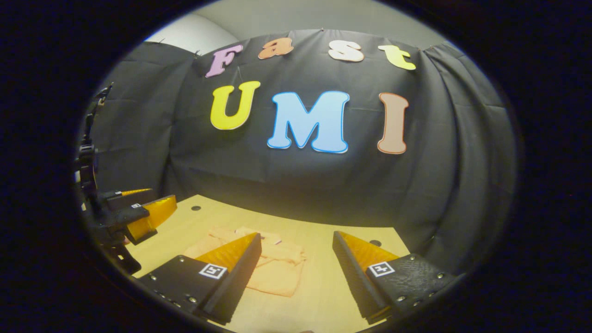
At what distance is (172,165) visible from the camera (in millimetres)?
755

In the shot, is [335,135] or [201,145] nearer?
[335,135]

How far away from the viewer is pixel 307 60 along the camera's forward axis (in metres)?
0.517

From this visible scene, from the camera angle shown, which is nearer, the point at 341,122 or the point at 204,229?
the point at 204,229

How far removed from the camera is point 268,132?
0.618 meters

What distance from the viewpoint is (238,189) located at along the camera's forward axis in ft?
2.228

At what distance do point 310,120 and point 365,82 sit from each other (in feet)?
1.038

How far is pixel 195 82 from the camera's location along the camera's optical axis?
659 mm

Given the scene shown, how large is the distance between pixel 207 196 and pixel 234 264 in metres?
0.806

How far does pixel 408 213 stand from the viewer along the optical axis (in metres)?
0.464

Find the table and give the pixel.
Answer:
[323,296]

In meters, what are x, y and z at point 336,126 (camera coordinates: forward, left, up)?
(0.543, -0.154, 0.192)

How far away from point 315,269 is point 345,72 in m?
0.814

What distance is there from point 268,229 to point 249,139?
0.441 metres

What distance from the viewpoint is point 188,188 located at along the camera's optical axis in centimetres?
75.4

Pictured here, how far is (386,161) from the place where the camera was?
50.6 cm

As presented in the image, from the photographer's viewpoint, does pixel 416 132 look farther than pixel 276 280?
Yes

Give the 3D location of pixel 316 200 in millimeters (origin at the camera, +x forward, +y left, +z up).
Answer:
(605, -84, -144)
